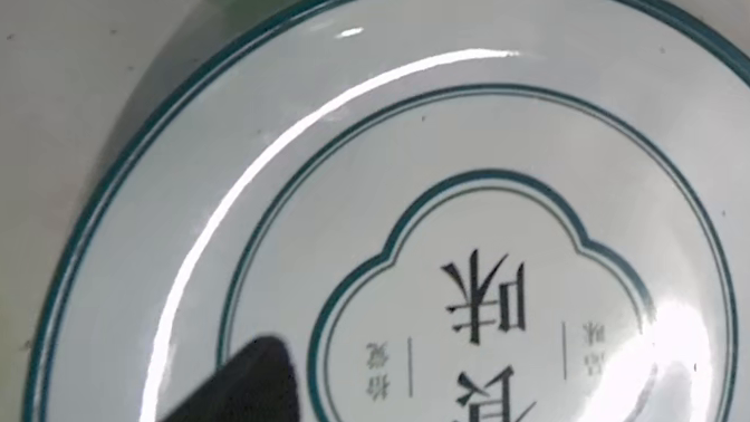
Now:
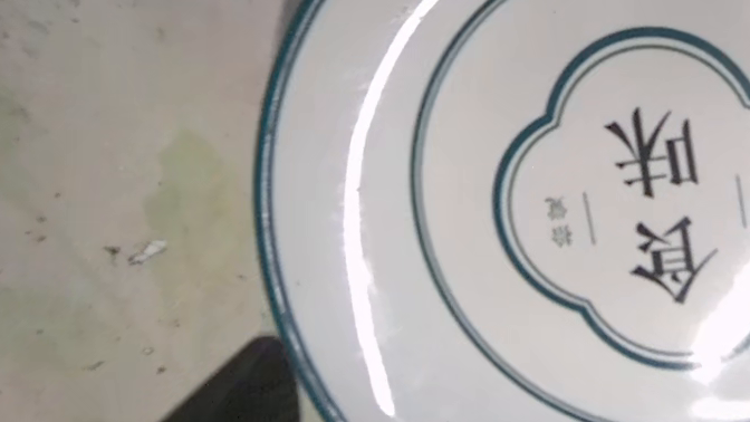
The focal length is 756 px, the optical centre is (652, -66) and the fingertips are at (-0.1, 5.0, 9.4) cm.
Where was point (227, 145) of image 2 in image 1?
[4, 277]
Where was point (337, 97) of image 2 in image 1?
[168, 221]
